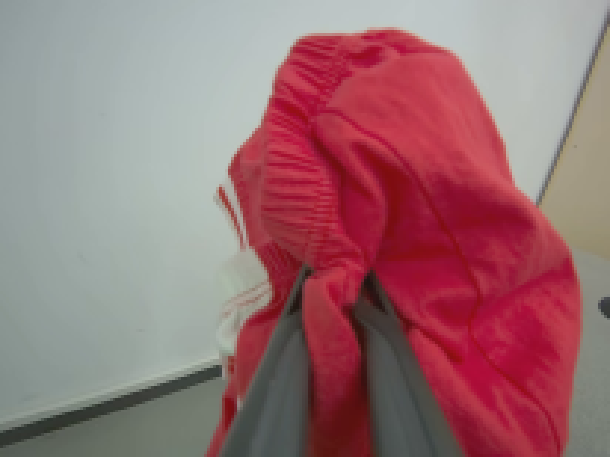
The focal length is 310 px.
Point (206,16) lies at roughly 519 mm from the camera.
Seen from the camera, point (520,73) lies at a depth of 980 mm.
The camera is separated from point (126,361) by 652 mm.
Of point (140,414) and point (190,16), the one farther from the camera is point (140,414).
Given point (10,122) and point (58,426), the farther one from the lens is point (58,426).
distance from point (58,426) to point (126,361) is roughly 172 mm
